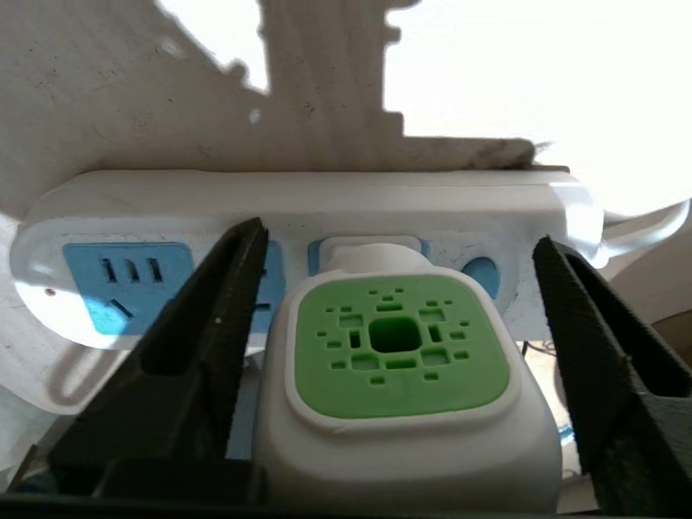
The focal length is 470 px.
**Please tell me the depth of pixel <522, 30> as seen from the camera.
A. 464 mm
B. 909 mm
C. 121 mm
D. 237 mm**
C

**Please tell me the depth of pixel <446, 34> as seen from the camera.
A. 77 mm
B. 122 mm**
B

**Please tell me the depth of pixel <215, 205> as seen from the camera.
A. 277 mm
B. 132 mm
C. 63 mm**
B

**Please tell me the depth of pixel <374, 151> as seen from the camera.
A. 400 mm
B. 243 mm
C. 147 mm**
C

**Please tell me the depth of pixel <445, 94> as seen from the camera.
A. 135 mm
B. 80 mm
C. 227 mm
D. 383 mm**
A

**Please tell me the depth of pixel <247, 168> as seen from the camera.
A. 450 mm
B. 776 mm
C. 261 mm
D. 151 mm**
D

